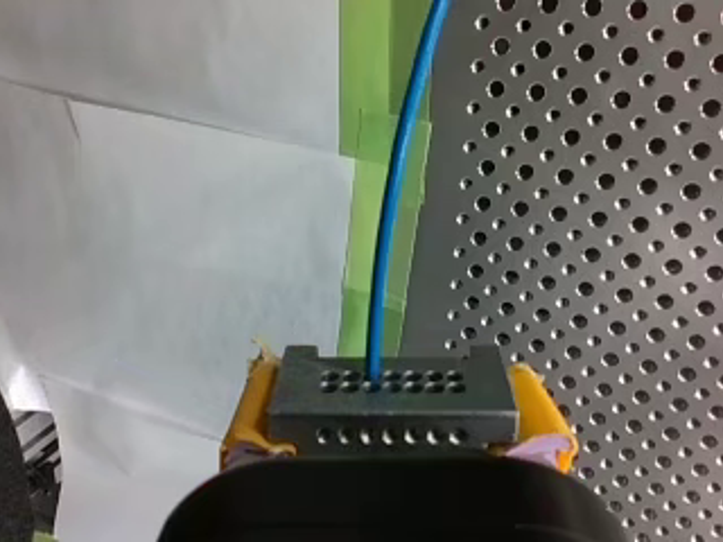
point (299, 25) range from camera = 36.7 cm
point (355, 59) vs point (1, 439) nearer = point (355, 59)
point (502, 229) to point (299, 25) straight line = 15.4 cm
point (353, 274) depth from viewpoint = 41.4 cm
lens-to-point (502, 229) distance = 37.1 cm
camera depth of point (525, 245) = 37.0 cm
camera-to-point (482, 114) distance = 35.1 cm
